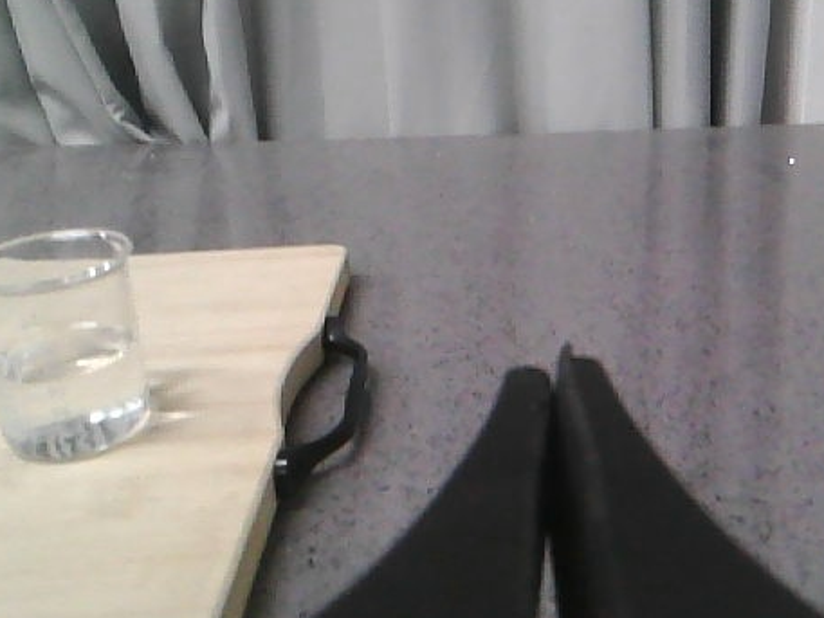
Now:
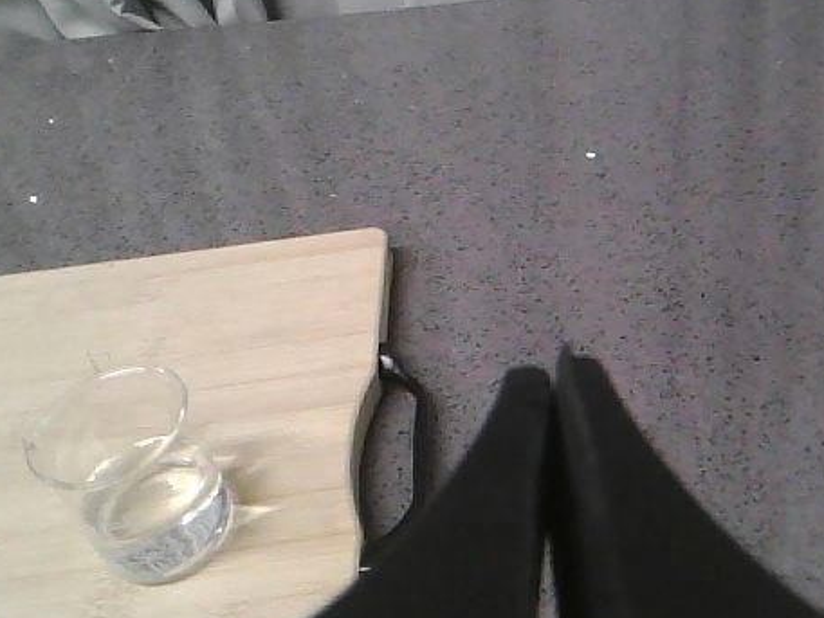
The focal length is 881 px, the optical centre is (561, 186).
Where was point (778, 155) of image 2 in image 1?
[734, 230]
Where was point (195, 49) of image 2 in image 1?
[184, 158]
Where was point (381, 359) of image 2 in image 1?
[327, 331]
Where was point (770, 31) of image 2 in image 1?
[730, 160]
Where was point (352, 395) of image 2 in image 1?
[292, 344]
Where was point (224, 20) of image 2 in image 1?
[216, 136]
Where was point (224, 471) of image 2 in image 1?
[150, 388]
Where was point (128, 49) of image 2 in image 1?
[119, 156]
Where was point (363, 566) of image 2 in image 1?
[280, 460]
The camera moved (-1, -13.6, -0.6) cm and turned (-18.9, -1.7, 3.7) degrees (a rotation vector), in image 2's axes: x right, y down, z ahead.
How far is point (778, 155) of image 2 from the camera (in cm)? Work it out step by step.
In image 1: (734, 230)
Lens distortion: small
Corrected for the turn = (734, 230) rotated by (18.9, 1.7, -3.7) degrees = (762, -81)
Shift in y = -81 - 155 = -236 px
Pixels from centre = -81 - 186 = -267 px
Depth = (focal length * move down - pixels from centre * move ahead) / shift = (881 * (-13.6) - (-267) * (-0.6)) / (-236) = (-11981.6 - 160.2) / (-236) = -12141.8 / (-236) = 51.4 cm
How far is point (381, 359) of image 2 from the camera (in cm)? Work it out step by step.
In image 1: (327, 331)
Lens distortion: small
Corrected for the turn = (327, 331) rotated by (18.9, 1.7, -3.7) degrees = (356, 52)
Shift in y = 52 - 359 = -307 px
Pixels from centre = 52 - 186 = -134 px
Depth = (focal length * move down - pixels from centre * move ahead) / shift = (881 * (-13.6) - (-134) * (-0.6)) / (-307) = (-11981.6 - 80.4) / (-307) = -12062 / (-307) = 39.3 cm
